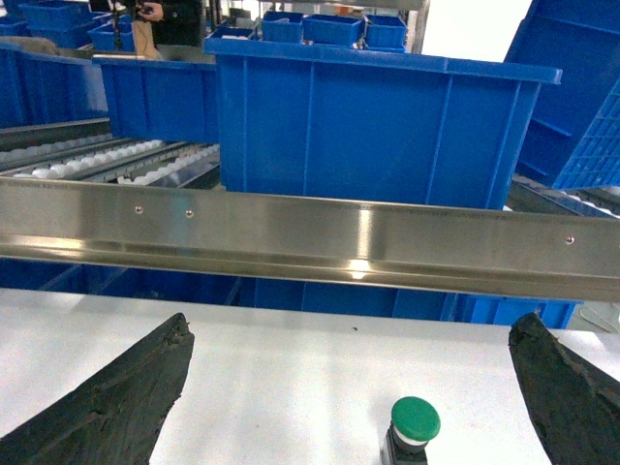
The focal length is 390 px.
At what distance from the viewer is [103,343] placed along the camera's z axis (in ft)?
1.491

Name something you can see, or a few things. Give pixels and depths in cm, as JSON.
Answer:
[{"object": "green button", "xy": [415, 420], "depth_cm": 29.3}]

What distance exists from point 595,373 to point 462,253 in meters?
0.366

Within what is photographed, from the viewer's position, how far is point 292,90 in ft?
1.275

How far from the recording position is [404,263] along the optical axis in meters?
0.437

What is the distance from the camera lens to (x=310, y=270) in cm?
44.2

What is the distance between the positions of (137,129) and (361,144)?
26.64 inches

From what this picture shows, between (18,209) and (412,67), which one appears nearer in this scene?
(412,67)

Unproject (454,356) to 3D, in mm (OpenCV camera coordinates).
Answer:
(165, 140, 464)

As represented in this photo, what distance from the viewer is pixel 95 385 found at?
0.074 meters

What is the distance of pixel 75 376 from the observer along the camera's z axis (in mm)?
413

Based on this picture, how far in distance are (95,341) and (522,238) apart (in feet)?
1.629

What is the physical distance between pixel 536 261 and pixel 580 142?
10.45 inches

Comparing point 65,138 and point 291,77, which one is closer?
point 291,77

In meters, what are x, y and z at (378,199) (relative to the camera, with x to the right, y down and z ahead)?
(0.069, -0.046, 0.434)

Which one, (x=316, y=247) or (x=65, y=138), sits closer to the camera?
(x=316, y=247)

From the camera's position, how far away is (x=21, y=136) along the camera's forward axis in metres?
0.778

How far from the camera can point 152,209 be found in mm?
419
